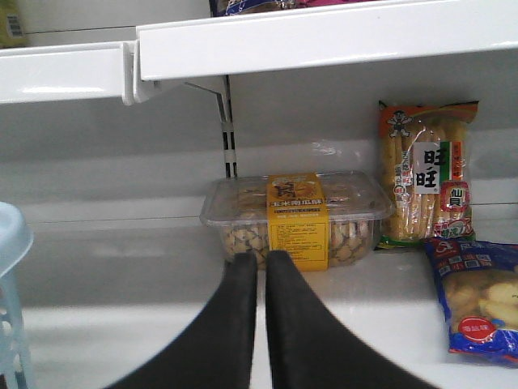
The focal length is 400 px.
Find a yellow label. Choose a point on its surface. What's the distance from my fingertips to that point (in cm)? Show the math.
Where the fingertips would meet: pixel (260, 282), depth: about 12.0 cm
Yellow label: pixel (295, 214), depth: about 47.9 cm
Ahead = object depth - fingertip depth = 47.9 - 12.0 = 35.9 cm
Right of the fingertips: about 4.2 cm
Down from the fingertips: about 0.8 cm
Total distance = sqrt(ahead^2 + right^2 + down^2) = sqrt(35.9^2 + 4.2^2 + 0.8^2) = 36.2 cm
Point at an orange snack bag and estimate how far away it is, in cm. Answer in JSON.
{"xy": [425, 170], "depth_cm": 54.2}
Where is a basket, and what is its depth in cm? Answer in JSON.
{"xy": [9, 244], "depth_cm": 23.1}
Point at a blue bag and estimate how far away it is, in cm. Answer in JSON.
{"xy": [481, 296], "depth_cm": 40.3}
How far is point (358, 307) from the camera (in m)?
0.450
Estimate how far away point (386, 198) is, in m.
0.514
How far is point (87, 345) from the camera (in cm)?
43.0
